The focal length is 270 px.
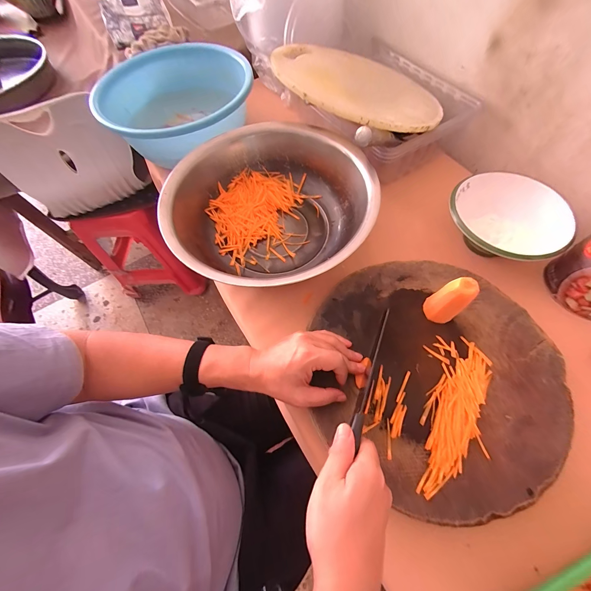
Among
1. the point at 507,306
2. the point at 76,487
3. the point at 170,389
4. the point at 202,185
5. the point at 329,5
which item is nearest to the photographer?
the point at 76,487

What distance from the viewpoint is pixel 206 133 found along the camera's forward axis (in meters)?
0.552

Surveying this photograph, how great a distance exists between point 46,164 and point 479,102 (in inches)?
42.39

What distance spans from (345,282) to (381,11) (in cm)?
74.2

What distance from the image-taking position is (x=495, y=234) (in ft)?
1.660

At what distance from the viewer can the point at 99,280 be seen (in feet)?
4.469

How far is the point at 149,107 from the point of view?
72.2 cm

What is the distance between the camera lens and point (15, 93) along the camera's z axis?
86.6 centimetres

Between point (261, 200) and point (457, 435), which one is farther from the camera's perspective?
point (261, 200)

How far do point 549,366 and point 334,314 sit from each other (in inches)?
12.06

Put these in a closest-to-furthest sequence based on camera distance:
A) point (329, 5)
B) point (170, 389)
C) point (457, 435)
point (457, 435)
point (170, 389)
point (329, 5)

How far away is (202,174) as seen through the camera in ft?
1.786

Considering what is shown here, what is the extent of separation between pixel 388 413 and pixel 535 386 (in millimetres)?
206

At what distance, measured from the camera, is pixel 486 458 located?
33.5 cm

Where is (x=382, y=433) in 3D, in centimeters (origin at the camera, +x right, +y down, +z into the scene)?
(11.3, 18.0, 35.4)

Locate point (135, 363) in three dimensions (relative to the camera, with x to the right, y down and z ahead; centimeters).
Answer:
(-21.2, 9.1, 35.6)

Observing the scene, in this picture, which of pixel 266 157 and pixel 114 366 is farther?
pixel 266 157

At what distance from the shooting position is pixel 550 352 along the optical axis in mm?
385

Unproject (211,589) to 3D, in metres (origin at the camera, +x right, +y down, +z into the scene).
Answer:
(-0.096, 0.337, 0.309)

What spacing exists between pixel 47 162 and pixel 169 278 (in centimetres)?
54.4

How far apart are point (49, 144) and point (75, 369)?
2.411ft

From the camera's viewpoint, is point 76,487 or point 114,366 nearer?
point 76,487

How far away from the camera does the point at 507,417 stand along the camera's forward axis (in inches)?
13.97
